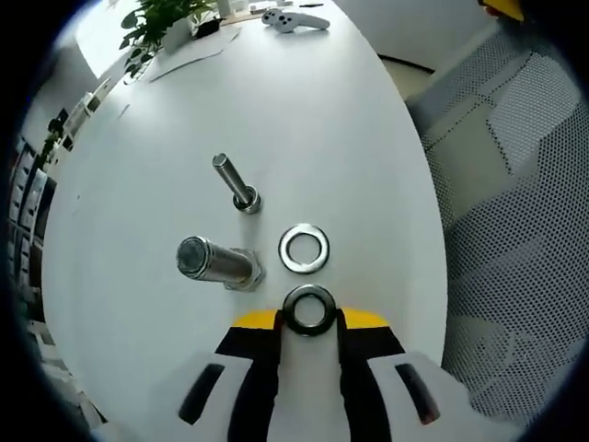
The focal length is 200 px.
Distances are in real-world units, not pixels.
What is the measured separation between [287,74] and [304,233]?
0.228 meters

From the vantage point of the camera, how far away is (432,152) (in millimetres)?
183

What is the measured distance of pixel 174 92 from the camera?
0.747ft

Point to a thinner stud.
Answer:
(235, 185)

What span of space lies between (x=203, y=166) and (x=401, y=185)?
185 mm

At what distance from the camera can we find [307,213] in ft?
0.484

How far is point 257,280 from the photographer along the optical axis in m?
0.133

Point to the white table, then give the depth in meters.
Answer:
(313,120), 0.178 meters

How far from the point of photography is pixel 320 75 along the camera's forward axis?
20.9cm

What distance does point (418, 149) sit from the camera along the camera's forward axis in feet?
0.543

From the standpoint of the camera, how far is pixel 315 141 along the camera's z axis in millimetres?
169

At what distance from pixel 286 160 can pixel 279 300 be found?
4.48 inches

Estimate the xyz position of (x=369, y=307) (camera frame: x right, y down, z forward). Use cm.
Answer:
(4.5, 5.9, 12.5)

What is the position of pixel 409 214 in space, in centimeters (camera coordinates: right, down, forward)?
(8.5, -0.8, 14.5)

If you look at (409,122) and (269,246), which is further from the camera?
(409,122)

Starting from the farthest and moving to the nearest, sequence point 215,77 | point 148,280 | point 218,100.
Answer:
point 215,77
point 218,100
point 148,280

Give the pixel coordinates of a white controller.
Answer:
(293, 18)

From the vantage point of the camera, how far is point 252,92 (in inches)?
7.89

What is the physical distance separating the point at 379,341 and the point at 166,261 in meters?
0.172

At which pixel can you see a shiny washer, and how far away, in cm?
[304, 249], 13.9 cm

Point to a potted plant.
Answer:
[156,23]

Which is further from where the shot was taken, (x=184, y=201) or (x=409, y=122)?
(x=409, y=122)

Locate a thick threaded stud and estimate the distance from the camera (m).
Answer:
(216,261), 0.080 m
